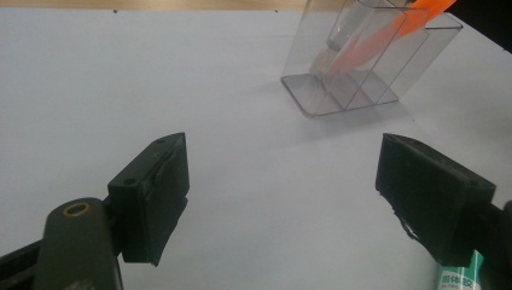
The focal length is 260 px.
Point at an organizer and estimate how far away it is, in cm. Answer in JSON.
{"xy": [360, 57], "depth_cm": 19.6}
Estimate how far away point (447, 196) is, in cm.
6.9
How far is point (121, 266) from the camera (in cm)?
13.5
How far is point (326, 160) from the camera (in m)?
0.212
